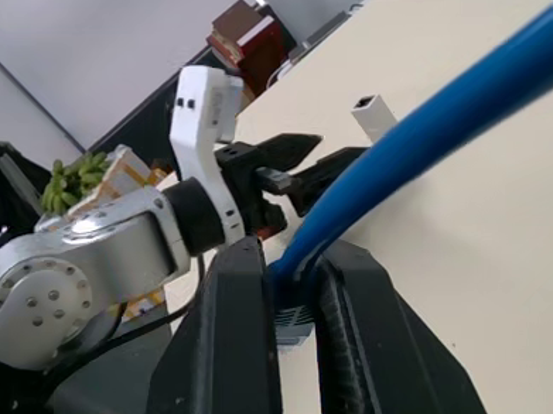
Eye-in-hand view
Which is closer to the camera if you compare the spot at column 378, row 280 and the spot at column 386, row 93? The spot at column 378, row 280
how far is it the spot at column 386, row 93 to the spot at column 398, row 298
(Unit: cm) Roughly is fine. 42 centimeters
What's the 3D distance the spot at column 464, row 247 to the spot at column 27, row 392? (Unit: cm) Roughly is fine. 25 centimeters
which of the spot at column 27, row 392 and the spot at column 398, row 298 does the camera see from farther away The spot at column 27, row 392
How far does the camera sit from the spot at column 464, row 247? (Unit: cm) Roughly is fine. 29 centimeters
Estimate the distance that separates the spot at column 239, row 352 and the spot at column 153, row 393. (Unit: cm) Roughly is fine. 1 centimeter
Guess how far the spot at column 239, row 352 is from the lens. (Unit: cm) Roughly is fine. 6 centimeters
